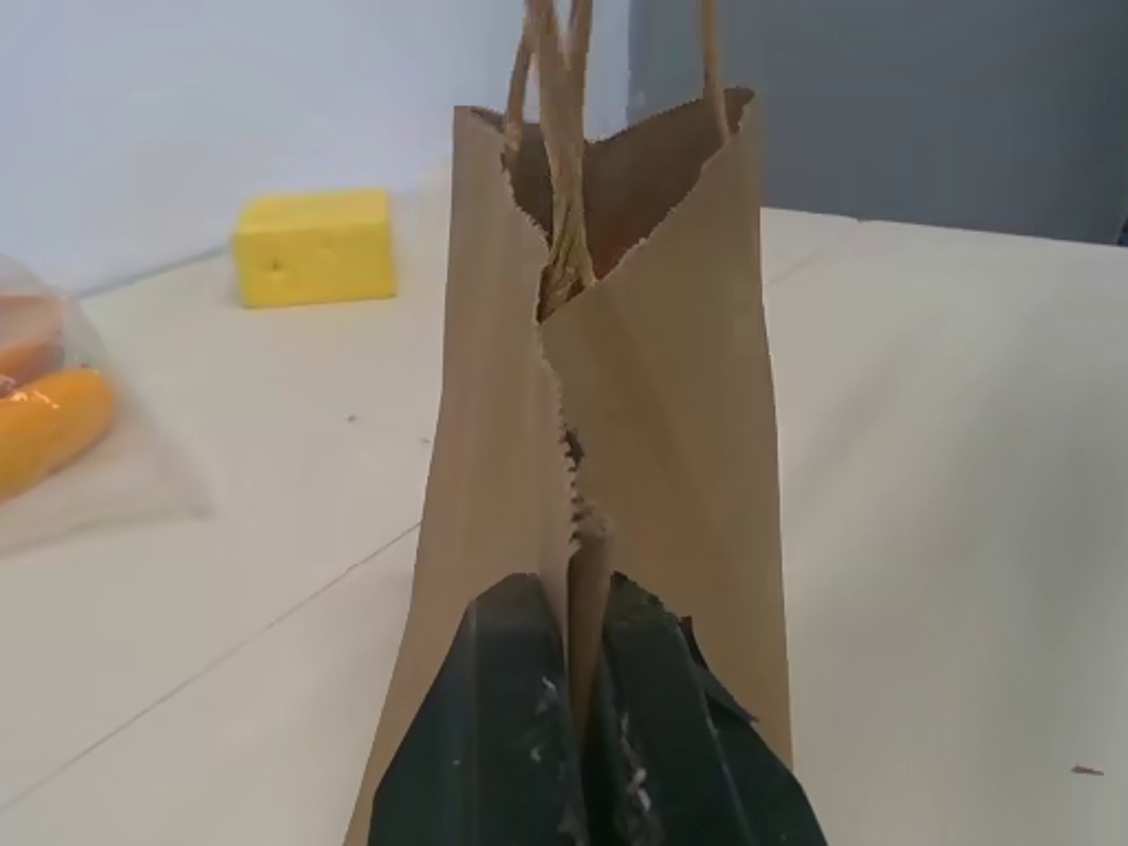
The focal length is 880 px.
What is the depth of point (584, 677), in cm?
7.2
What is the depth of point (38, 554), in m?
0.35
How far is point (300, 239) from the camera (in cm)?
59.0
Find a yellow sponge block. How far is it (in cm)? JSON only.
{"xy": [316, 245], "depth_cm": 59.2}
